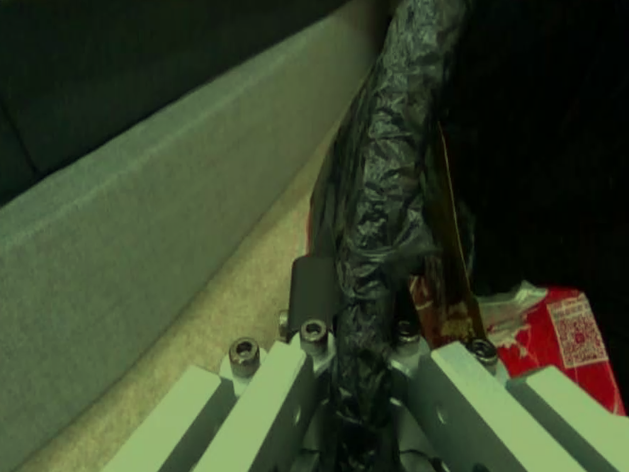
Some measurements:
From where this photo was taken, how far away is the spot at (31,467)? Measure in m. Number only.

0.328

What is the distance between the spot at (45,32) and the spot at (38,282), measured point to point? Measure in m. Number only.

0.154

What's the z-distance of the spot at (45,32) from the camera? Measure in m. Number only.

0.262

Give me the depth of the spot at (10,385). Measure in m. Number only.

0.296

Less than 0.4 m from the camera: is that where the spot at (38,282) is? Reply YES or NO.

YES

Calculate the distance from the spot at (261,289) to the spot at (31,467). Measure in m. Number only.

0.273

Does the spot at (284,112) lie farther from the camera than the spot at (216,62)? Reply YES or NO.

YES

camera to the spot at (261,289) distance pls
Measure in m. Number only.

0.463

